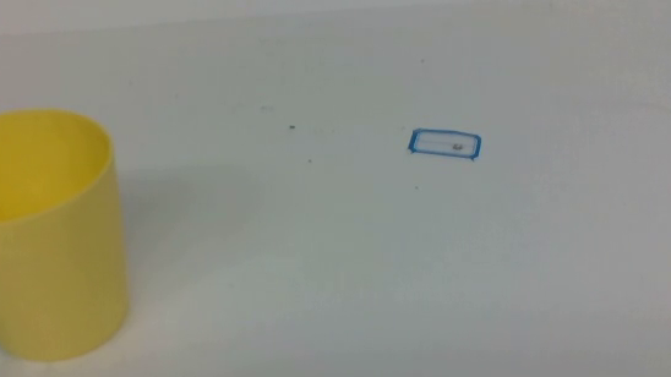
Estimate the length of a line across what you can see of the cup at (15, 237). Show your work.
Physical size ≈ 10.6 cm
Edges: (1, 113), (29, 359)
Size in the image = √((29 − 1)² + (359 − 113)²) = 248 px
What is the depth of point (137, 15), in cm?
55.7
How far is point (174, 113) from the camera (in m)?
0.468
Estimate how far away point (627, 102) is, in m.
0.450
